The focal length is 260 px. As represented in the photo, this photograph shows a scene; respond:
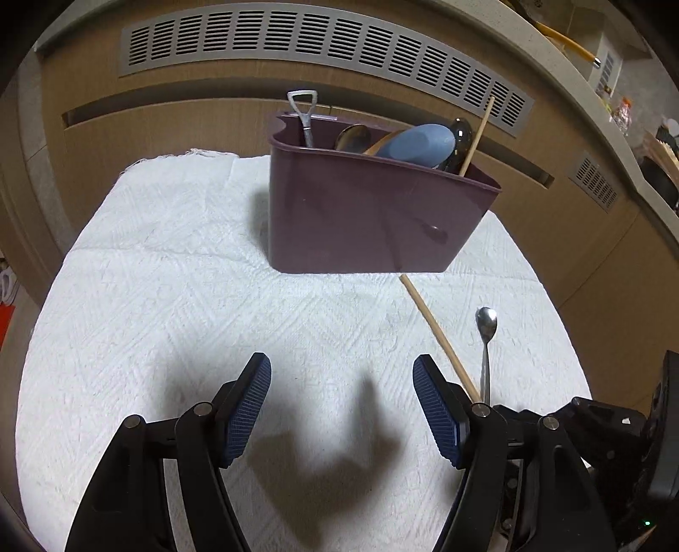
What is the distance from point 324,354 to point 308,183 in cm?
10.7

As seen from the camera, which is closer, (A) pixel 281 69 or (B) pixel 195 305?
(B) pixel 195 305

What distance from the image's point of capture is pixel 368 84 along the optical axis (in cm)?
24.4

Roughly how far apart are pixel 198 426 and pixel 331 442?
0.091 metres

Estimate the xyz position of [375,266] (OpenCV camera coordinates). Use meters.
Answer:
(0.030, -0.017, 0.218)

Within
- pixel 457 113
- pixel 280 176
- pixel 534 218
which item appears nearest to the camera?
pixel 280 176

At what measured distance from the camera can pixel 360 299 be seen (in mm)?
204

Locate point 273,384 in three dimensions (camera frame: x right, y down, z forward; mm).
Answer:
(-40, 59, 147)

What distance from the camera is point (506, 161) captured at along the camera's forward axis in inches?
13.38

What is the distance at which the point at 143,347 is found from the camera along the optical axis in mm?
134

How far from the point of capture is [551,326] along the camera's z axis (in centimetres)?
24.6

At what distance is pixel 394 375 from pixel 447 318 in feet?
0.255

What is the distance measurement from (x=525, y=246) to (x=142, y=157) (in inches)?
29.60

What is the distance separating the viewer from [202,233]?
0.681 ft

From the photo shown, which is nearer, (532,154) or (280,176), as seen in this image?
(280,176)

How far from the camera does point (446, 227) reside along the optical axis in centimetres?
19.8

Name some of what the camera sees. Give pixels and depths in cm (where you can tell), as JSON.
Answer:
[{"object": "purple utensil bin", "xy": [374, 221], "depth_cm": 17.8}, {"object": "white cloth", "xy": [170, 297], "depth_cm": 16.2}, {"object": "slotted vent", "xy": [297, 43]}, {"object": "chopstick", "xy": [437, 331], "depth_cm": 20.1}]

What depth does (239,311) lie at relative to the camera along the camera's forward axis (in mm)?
172
